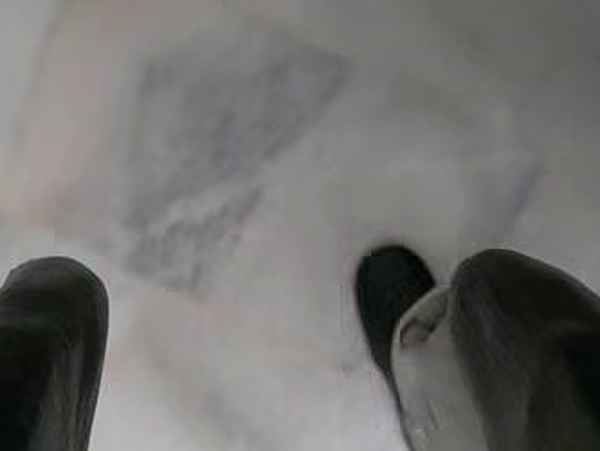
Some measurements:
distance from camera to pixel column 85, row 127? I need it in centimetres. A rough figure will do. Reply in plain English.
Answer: Pixel column 85, row 127 lies at roughly 64 centimetres from the camera.
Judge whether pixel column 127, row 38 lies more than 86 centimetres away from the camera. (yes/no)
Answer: no
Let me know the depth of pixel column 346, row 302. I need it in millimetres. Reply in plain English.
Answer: The estimated depth of pixel column 346, row 302 from the camera is 647 millimetres.
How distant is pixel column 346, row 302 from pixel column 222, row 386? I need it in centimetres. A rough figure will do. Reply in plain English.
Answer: The distance from pixel column 222, row 386 to pixel column 346, row 302 is 14 centimetres.
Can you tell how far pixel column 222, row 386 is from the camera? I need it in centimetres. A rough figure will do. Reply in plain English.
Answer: The distance from the camera to pixel column 222, row 386 is 65 centimetres.
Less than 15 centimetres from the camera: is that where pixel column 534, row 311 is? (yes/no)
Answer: yes
